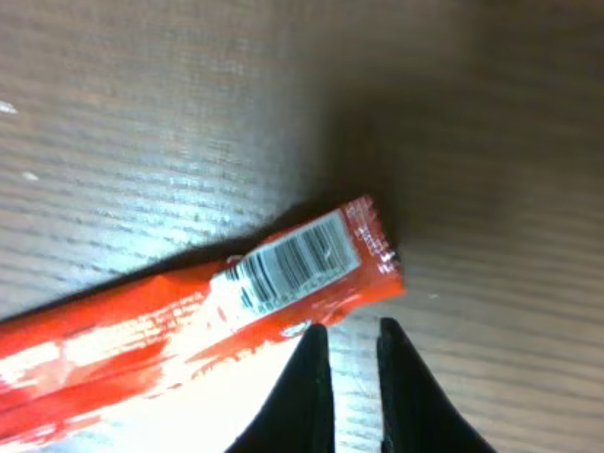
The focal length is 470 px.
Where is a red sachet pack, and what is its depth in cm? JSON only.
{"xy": [15, 386], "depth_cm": 12.0}
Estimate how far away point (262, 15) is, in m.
0.114
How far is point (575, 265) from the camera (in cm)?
12.4
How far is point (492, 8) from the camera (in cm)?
11.5
